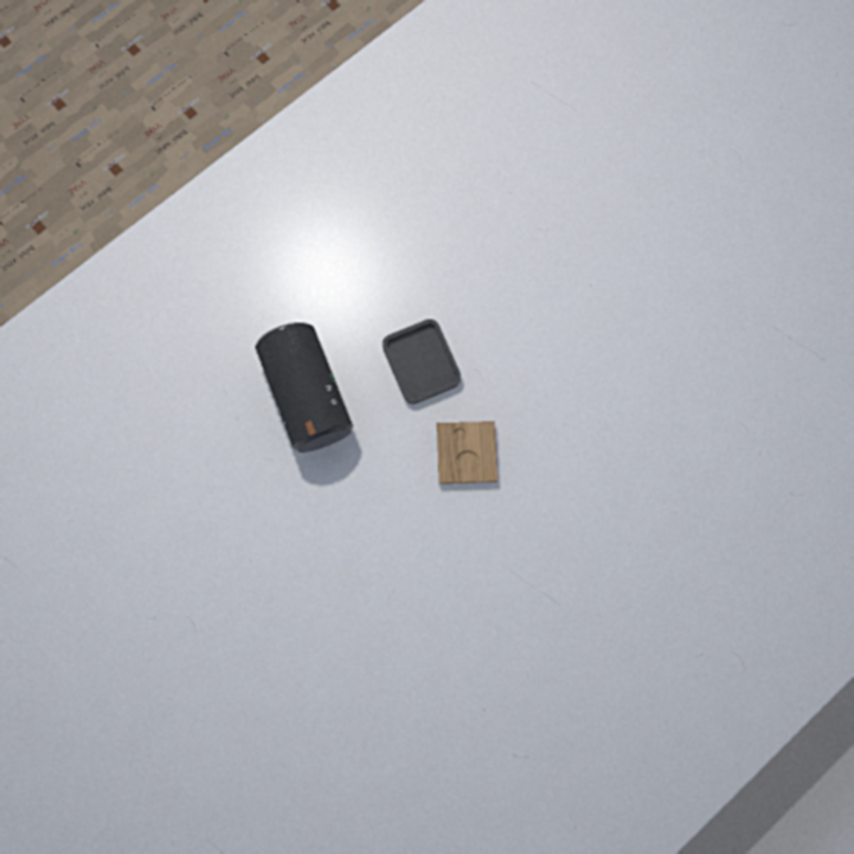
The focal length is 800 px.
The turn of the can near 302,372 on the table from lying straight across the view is 68 degrees.
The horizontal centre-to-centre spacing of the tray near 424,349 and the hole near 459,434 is 9 centimetres.
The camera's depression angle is 79 degrees.
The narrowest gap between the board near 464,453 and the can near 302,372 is 9 centimetres.
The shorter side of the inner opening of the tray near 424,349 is 6 centimetres.
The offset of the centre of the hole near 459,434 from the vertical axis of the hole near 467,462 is 3 centimetres.
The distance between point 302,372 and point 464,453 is 19 centimetres.
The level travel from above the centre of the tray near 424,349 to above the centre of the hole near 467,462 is 12 centimetres.
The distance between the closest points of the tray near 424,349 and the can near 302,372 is 6 centimetres.
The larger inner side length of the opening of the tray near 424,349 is 7 centimetres.
